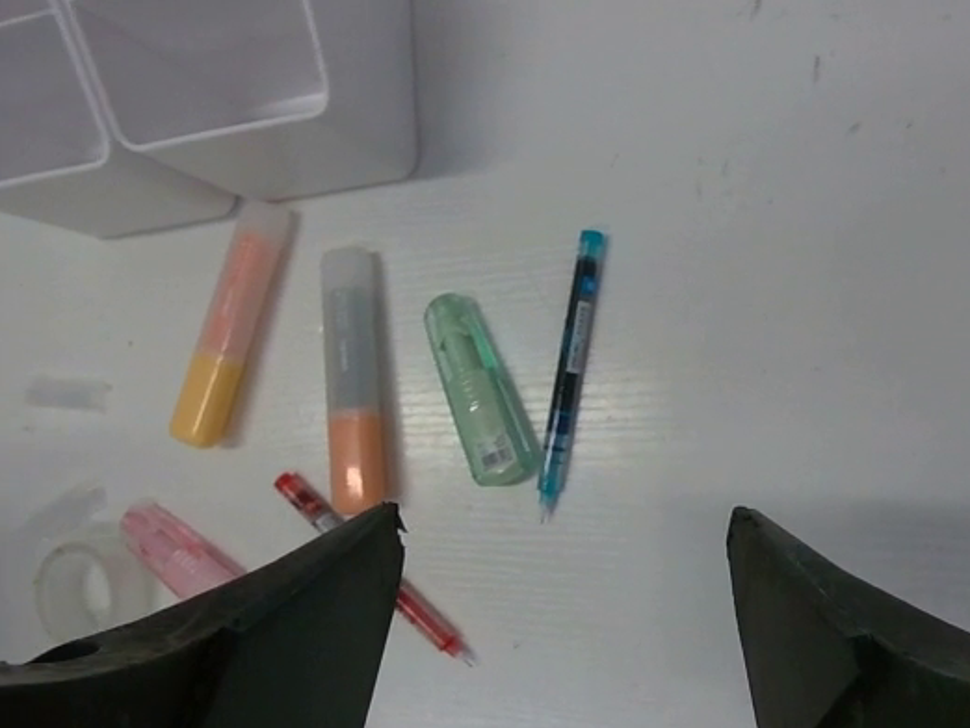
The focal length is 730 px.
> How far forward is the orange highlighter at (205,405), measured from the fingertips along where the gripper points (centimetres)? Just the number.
14.0
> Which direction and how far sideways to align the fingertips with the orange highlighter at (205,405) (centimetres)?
left: 17.1
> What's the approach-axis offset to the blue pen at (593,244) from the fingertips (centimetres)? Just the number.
17.1
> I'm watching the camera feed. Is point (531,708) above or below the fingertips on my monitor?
below
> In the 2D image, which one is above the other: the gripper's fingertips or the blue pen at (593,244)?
the blue pen at (593,244)
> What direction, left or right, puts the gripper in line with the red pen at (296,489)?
left
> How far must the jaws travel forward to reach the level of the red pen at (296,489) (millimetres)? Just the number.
111
